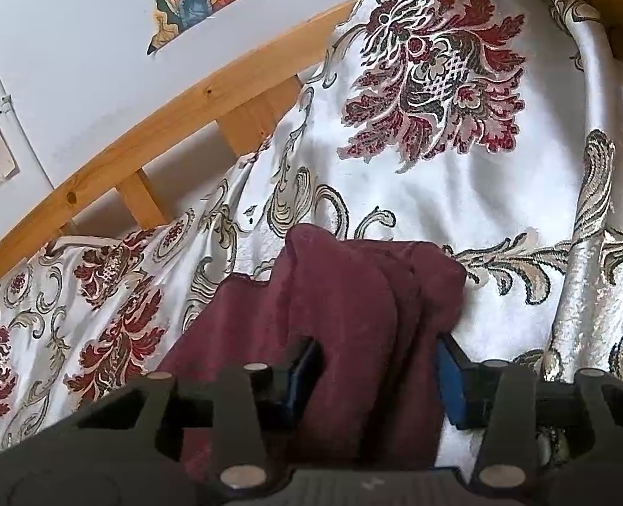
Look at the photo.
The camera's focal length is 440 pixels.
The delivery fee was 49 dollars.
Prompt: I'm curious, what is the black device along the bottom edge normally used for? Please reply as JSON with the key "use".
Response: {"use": "gripping and picking up objects"}

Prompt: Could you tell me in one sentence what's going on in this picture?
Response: A black gripper is positioned around a bunched-up maroon cloth lying on a white fabric with red floral and scroll patterns, with a wooden rail and a pale wall behind.

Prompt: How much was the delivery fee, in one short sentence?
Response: The delivery fee was 49 dollars.

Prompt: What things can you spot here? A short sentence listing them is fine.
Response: I can see a maroon cloth, a patterned white fabric, a wooden rail, a pale wall with part of a colorful picture, and a black gripper.

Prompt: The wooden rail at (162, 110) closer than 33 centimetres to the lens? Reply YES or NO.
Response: NO.

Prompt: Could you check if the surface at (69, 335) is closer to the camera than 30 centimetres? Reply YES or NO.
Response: NO.

